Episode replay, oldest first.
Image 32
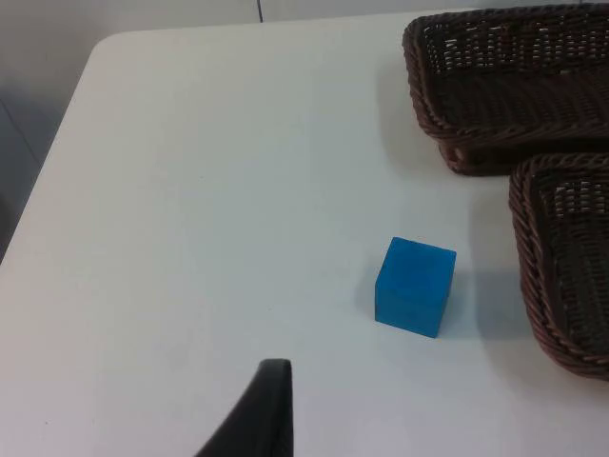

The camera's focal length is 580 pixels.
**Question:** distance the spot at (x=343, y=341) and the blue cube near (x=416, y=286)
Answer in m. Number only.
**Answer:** 0.074

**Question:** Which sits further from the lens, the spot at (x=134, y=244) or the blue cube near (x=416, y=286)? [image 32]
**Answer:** spot at (x=134, y=244)

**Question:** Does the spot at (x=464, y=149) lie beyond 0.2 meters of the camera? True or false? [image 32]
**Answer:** true

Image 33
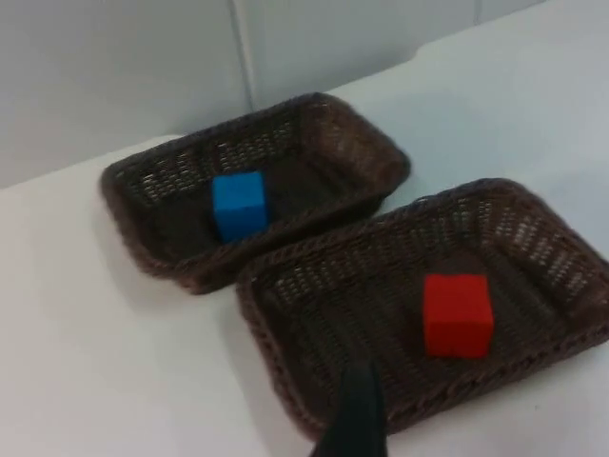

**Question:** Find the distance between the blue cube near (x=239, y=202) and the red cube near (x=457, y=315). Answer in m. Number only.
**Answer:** 0.233

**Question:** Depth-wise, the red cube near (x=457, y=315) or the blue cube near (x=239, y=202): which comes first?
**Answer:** red cube

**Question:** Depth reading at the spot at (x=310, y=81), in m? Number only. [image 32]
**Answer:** 0.657

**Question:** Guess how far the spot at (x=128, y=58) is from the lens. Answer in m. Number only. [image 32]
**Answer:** 0.712

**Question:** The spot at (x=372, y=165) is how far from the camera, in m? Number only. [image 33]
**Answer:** 0.638

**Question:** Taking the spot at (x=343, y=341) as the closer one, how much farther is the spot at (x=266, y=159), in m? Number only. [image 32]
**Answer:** 0.136

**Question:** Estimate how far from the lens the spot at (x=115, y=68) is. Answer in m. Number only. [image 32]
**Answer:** 0.701

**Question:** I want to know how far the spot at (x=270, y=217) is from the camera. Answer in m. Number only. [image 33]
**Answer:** 0.626

